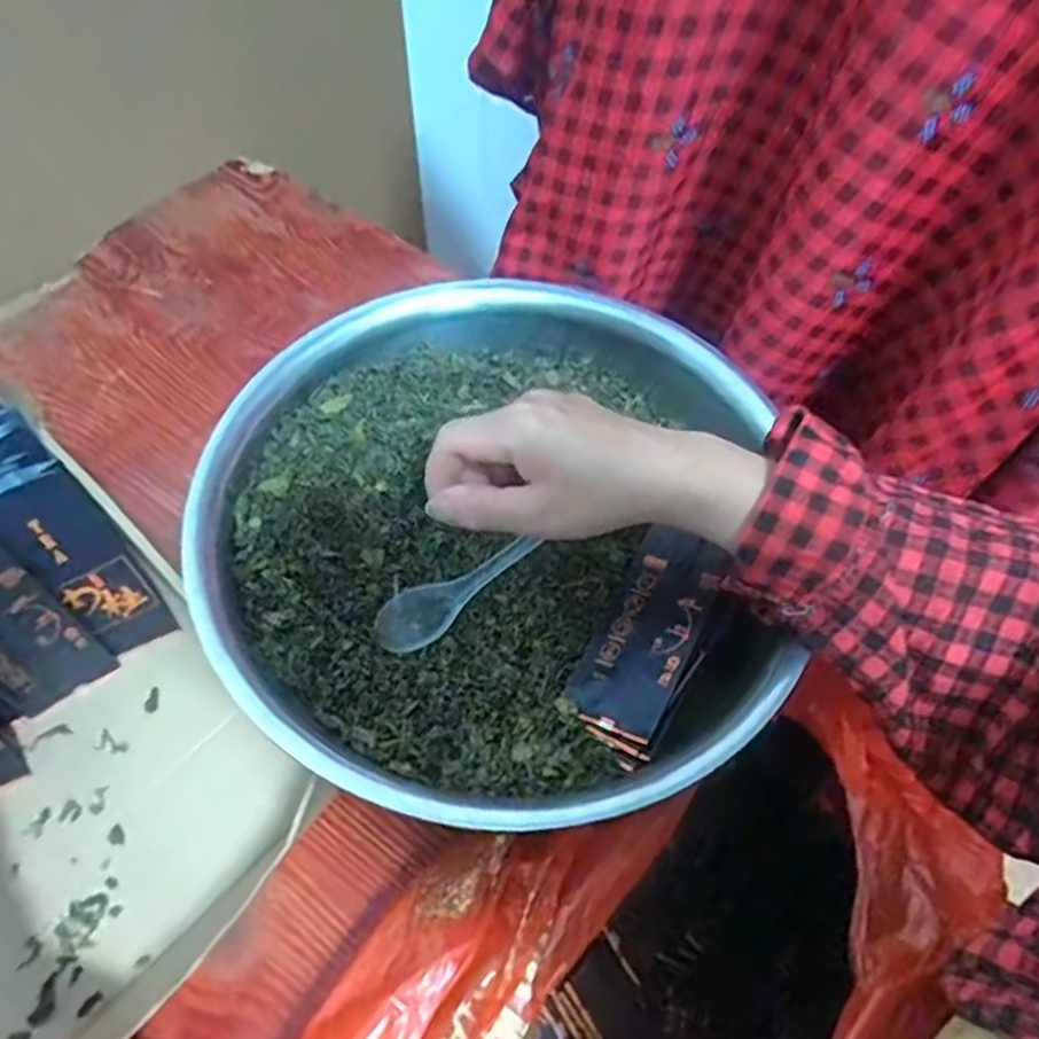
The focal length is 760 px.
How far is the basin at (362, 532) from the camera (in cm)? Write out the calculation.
Opposite edges: (201, 647), (804, 647)
Physical size ≈ 35.4 cm
Size in pixels = 804 − 201 = 603 px
Distance = focal length × physical size ÷ size in pixels = 760 × 35.4 ÷ 603 = 44.6 cm
